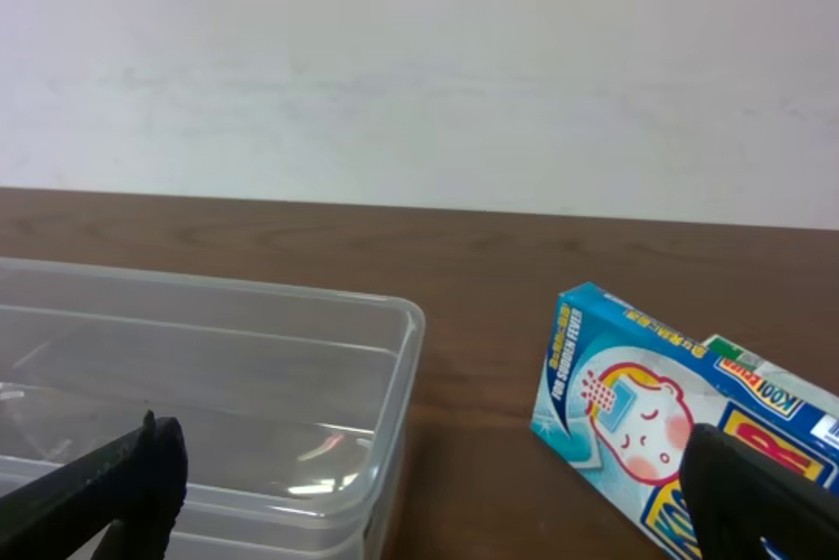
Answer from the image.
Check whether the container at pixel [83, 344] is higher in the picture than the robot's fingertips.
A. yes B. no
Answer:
A.
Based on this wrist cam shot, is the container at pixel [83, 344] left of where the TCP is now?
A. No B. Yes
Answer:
B.
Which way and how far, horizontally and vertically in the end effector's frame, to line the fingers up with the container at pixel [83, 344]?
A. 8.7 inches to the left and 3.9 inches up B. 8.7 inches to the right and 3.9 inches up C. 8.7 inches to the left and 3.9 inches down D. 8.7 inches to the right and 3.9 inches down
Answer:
C.
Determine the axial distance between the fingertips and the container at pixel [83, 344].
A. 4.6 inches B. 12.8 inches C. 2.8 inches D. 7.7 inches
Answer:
D.
